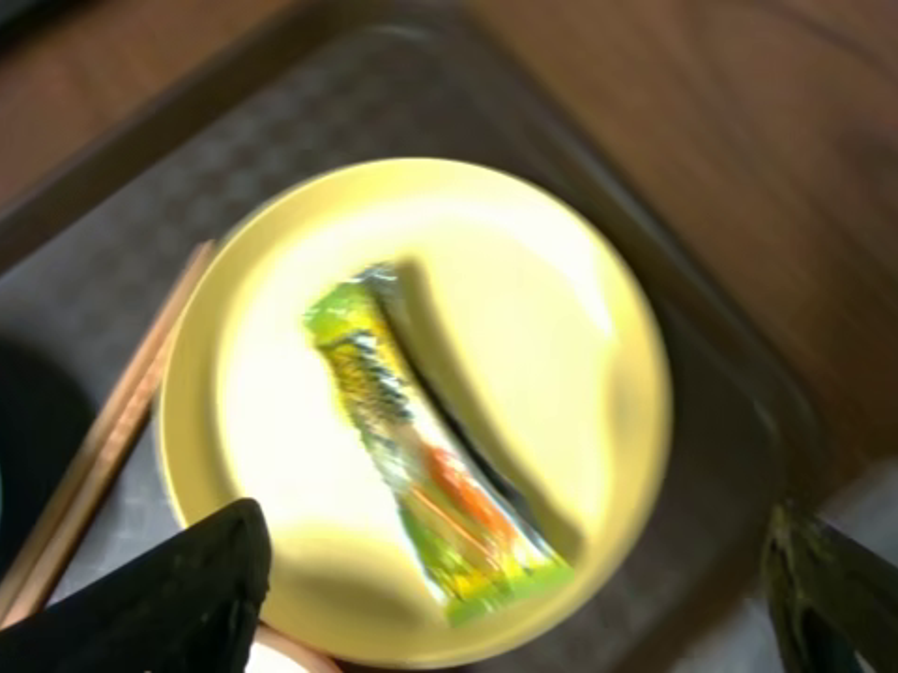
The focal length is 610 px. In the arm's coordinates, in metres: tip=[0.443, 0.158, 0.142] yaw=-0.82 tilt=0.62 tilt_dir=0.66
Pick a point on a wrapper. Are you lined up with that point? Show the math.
Wrapper: pixel (491, 563)
Where the gripper would land, going straight down: (485, 495)
Gap right in the image ~ 0.002 m
Gap up in the image ~ -0.025 m
Image right, in the arm's axes = (cos(yaw), sin(yaw)) = (cos(-0.82), sin(-0.82)) = (0.682, -0.731)
Image up, in the arm's axes = (-sin(yaw), cos(yaw)) = (0.731, 0.682)
Move = gap right * image right + gap up * image up = 0.002 * (0.682, -0.731) + (-0.025) * (0.731, 0.682) = (-0.017, -0.019) m
Target = tip + move = (0.443, 0.158) + (-0.017, -0.019) = (0.426, 0.139) m
Distance to move = sqrt((-0.017)**2 + (-0.019)**2) = 0.025 m
Lined up (within 0.02 m)? 0.025 >= 0.02, so no
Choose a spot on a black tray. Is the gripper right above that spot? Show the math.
Black tray: pixel (371, 77)
Where the gripper would land, going straight down: (485, 495)
Gap right in the image ~ -0.053 m
Gap up in the image ~ 0.172 m
Image right, in the arm's axes = (cos(yaw), sin(yaw)) = (cos(-0.82), sin(-0.82)) = (0.682, -0.731)
Image up, in the arm's axes = (-sin(yaw), cos(yaw)) = (0.731, 0.682)
Move = gap right * image right + gap up * image up = -0.053 * (0.682, -0.731) + 0.172 * (0.731, 0.682) = (0.090, 0.156) m
Target = tip + move = (0.443, 0.158) + (0.090, 0.156) = (0.533, 0.314) m
Distance to move = sqrt(0.090**2 + 0.156**2) = 0.180 m
Lined up (within 0.02 m)? 0.180 >= 0.02, so no
